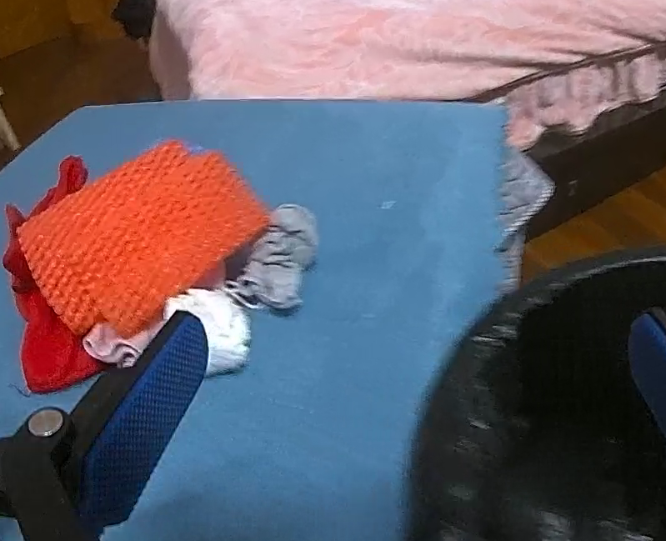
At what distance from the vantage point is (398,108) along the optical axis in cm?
53.6

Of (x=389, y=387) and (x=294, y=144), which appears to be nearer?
(x=389, y=387)

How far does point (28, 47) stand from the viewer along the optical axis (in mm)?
2898

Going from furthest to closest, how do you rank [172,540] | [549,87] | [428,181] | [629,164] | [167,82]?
[167,82]
[629,164]
[549,87]
[428,181]
[172,540]

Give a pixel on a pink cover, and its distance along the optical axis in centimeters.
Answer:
[417,11], 77.1 centimeters

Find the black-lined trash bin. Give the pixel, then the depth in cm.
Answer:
[500, 378], 26.8 cm

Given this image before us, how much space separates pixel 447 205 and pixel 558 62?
1.996 ft

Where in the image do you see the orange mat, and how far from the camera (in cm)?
(142, 245), 30.5 cm

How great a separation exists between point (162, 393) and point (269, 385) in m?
0.200

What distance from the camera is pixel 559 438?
326 mm

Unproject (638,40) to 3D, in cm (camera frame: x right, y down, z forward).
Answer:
(64.6, -47.5, 86.2)

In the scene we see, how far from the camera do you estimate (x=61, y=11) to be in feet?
9.290

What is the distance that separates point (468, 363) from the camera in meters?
0.265

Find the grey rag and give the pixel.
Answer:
(282, 255)

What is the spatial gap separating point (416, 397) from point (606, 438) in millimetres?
166

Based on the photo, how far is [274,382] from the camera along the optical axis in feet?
0.992

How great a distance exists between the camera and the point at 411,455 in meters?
0.253

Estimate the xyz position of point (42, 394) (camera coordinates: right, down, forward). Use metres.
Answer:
(-0.199, 0.092, 0.302)

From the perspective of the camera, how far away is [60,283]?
289 mm

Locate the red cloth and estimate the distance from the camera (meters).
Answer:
(48, 345), 0.306 meters

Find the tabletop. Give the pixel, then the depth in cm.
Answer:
[376, 212], 41.1 cm

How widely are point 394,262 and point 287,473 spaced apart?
0.172 m

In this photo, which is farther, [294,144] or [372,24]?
[372,24]
